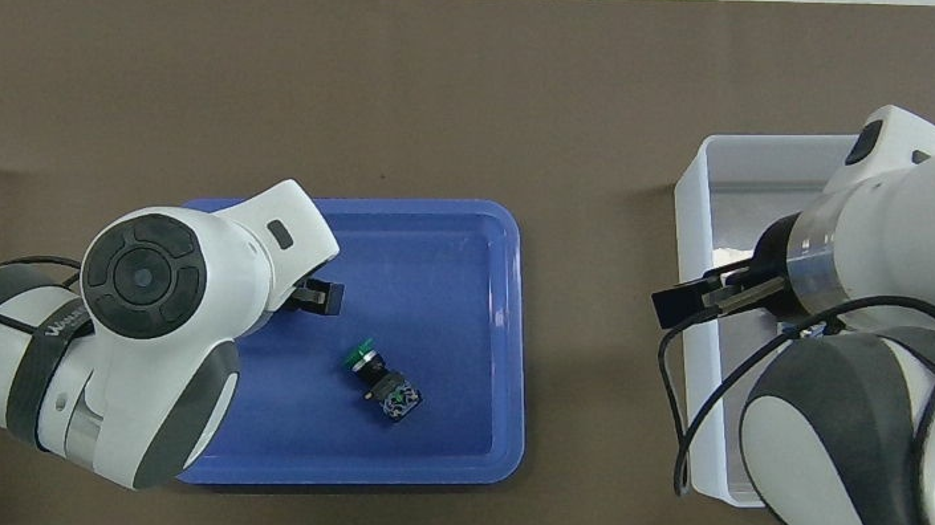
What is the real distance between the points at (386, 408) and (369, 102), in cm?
31.2
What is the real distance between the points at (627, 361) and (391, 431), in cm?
24.0
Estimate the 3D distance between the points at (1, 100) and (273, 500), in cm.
47.9
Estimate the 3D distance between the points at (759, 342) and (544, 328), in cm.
38.0
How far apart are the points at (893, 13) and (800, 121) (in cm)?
15.3
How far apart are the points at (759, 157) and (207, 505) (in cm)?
63.0
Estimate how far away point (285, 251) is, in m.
0.649
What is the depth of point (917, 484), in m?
0.388
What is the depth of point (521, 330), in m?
0.870
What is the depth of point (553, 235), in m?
0.896
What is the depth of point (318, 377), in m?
0.877
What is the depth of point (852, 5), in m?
0.931
